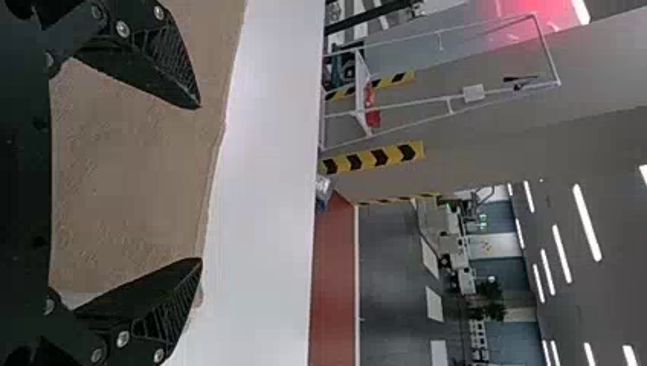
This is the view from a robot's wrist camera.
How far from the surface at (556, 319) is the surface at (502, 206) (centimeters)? Close to 549.8 centimeters.
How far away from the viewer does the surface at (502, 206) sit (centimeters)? It's 1371.2 centimeters away.
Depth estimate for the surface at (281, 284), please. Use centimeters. It's 44.5 centimeters away.
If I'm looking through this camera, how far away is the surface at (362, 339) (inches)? 115.2 inches.
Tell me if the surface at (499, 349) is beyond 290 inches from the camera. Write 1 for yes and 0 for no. 1
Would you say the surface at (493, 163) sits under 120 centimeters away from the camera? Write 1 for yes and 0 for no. 0
